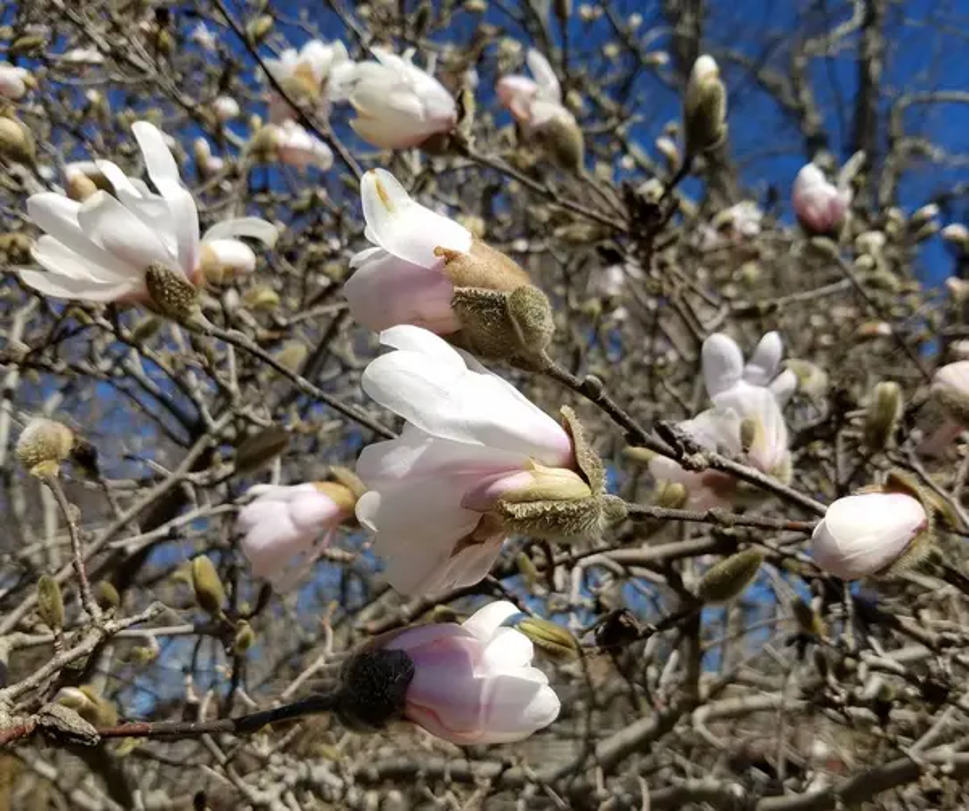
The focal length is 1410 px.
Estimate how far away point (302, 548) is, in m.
0.44
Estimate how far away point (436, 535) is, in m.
0.33
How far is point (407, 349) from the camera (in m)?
0.32
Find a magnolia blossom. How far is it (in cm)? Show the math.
Position in the image: (448, 462)
Edge pixels: (438, 588), (454, 349)
Size in pixels = sqrt((454 - 438)^2 + (588 - 349)^2) = 240 px
Physical size: about 5.5 cm
Depth = focal length * physical size / size in pixels = 1410 * 5.5 / 240 = 32.3 cm
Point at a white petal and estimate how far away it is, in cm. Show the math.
Position in the image: (407, 222)
Edge pixels: (360, 189), (467, 251)
Size in pixels = sqrt((467 - 360)^2 + (251 - 189)^2) = 124 px
Physical size: about 3.1 cm
Depth = focal length * physical size / size in pixels = 1410 * 3.1 / 124 = 35.2 cm
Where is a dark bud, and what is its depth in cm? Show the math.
Position in the image: (373, 689)
Edge pixels: (349, 727), (398, 651)
Size in pixels = sqrt((398 - 349)^2 + (727 - 651)^2) = 90 px
Physical size: about 2.2 cm
Depth = focal length * physical size / size in pixels = 1410 * 2.2 / 90 = 34.5 cm
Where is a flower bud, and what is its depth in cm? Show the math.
Position in the image: (869, 533)
Edge pixels: (814, 554), (926, 512)
Size in pixels = sqrt((926 - 814)^2 + (554 - 512)^2) = 120 px
Physical size: about 2.9 cm
Depth = focal length * physical size / size in pixels = 1410 * 2.9 / 120 = 34.1 cm
